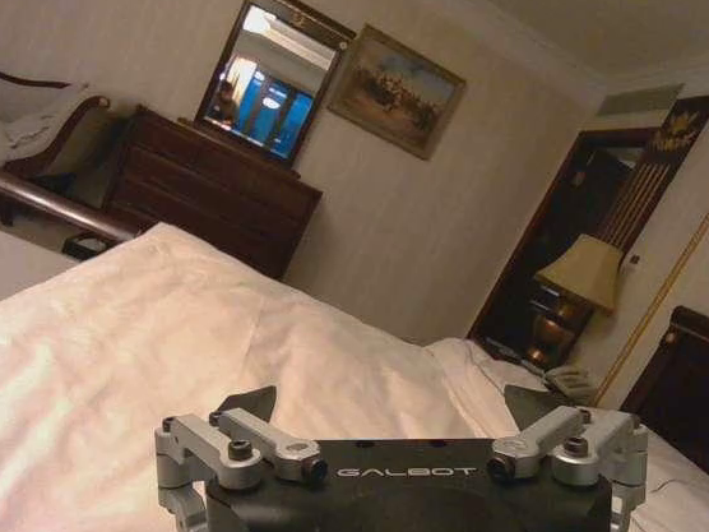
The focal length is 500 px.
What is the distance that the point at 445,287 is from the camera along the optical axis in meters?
3.779

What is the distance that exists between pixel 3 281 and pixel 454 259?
117.55 inches

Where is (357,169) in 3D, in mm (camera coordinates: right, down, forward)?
(23, -669, 3506)

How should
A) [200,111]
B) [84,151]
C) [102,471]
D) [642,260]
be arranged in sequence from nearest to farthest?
[102,471]
[642,260]
[84,151]
[200,111]

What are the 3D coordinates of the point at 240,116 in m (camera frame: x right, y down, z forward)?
(-0.740, -0.968, 3.305)

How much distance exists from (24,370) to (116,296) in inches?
14.44

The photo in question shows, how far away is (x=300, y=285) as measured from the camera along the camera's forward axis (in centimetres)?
364.3

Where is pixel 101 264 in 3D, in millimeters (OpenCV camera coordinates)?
(-580, -3, 1160)

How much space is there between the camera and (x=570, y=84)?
3539mm

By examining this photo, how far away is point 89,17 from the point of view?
308.2 centimetres

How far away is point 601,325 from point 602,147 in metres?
1.391

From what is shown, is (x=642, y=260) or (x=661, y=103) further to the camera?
(x=661, y=103)

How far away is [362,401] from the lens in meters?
1.087

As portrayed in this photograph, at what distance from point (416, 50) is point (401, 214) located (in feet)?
3.603

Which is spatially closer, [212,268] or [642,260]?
[212,268]

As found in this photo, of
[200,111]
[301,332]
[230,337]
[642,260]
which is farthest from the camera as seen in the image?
[200,111]

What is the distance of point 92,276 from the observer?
108.4 cm

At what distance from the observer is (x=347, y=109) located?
11.138ft

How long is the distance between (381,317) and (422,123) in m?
1.422

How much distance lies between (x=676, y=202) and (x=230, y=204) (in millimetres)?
2380

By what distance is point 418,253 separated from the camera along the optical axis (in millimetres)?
3697

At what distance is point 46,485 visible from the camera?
20.55 inches
